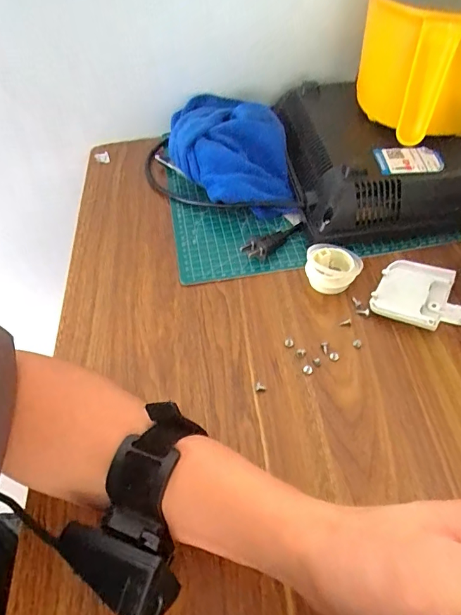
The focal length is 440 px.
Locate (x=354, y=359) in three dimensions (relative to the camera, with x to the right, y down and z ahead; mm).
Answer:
(105, 44, 377)

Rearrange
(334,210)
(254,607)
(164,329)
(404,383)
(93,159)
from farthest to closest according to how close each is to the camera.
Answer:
(93,159), (334,210), (164,329), (404,383), (254,607)

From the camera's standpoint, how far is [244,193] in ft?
1.612

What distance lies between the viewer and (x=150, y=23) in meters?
0.363

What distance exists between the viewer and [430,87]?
1.336 ft

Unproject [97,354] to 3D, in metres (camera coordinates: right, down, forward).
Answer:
(-0.120, 0.042, 0.402)

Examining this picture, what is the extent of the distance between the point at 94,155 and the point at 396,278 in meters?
0.424

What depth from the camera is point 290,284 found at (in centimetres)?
43.4

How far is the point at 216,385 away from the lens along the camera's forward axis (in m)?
0.366

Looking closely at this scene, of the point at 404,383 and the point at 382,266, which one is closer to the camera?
the point at 404,383

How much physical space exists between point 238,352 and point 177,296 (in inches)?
3.54

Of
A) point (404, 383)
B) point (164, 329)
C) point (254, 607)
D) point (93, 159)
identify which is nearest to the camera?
point (254, 607)

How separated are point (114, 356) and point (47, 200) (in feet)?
1.683

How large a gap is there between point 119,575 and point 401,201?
1.323 ft

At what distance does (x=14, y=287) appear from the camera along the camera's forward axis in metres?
0.950

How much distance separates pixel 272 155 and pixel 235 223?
0.087m

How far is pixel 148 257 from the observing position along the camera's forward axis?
1.536 feet

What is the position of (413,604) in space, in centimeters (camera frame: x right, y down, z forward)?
(6.4, 10.5, 15.6)

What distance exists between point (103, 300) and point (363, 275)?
0.831 ft

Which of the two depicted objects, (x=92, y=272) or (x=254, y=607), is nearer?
(x=254, y=607)

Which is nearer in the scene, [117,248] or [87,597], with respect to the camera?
[87,597]

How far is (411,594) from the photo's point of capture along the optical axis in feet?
0.515

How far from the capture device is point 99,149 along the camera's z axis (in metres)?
0.617
